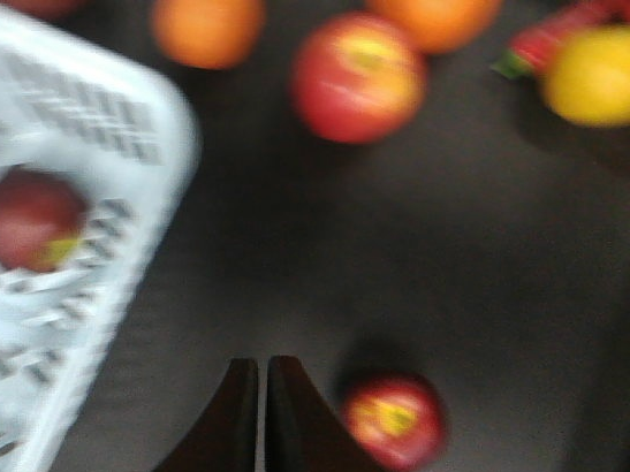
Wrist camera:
forward gap from the fingertips along the gripper's axis to the basket seen at (141,128) (centimetres): 26.9
the lighter red apple seen at (356,75) lateral side relative to the gripper: right
approach-axis distance from the jaw tips to the lighter red apple seen at (356,75) (centimetres): 29.0
Fingers up or down in cam image for the lighter red apple seen at (356,75): up
horizontal and vertical end effector correction for the basket seen at (141,128) (centimetres; positive means right and up): (-7.4, +1.7)
